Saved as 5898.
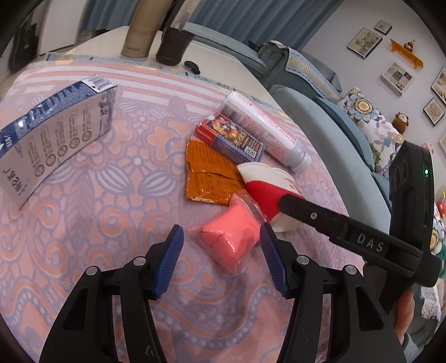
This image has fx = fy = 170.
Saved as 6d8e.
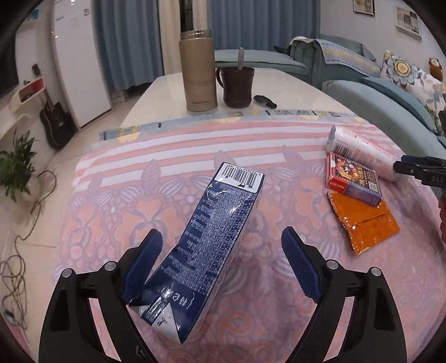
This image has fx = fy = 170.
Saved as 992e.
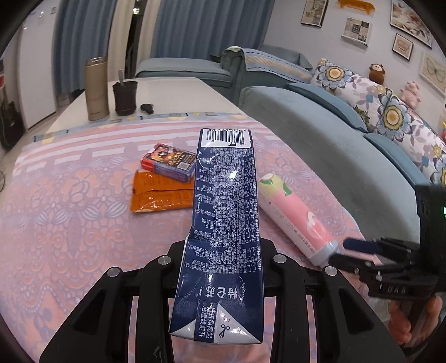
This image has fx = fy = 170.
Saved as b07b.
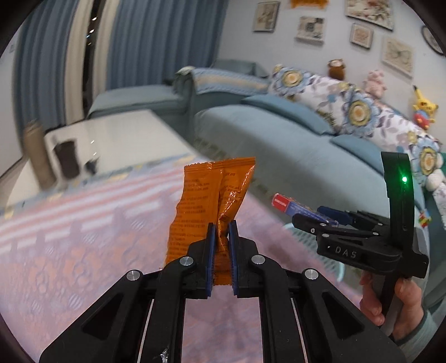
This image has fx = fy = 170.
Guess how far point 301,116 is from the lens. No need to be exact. 860 millimeters
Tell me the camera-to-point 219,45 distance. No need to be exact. 1836 millimeters
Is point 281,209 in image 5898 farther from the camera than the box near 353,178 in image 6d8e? no
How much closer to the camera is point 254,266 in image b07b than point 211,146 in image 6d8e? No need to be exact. 180 millimeters
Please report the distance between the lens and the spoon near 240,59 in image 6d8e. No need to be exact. 265 millimeters
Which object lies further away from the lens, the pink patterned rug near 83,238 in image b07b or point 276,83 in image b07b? point 276,83 in image b07b
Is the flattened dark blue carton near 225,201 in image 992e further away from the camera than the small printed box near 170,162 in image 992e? no
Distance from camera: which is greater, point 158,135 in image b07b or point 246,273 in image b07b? point 158,135 in image b07b
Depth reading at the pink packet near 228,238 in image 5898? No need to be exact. 124 millimeters
